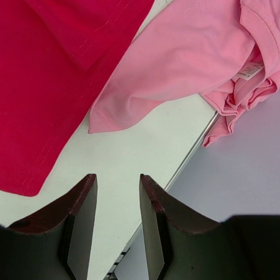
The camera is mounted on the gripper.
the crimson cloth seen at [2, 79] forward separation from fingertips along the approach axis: 11.0 cm
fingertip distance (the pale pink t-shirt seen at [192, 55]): 19.6 cm
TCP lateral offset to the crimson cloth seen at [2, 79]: left 10.7 cm
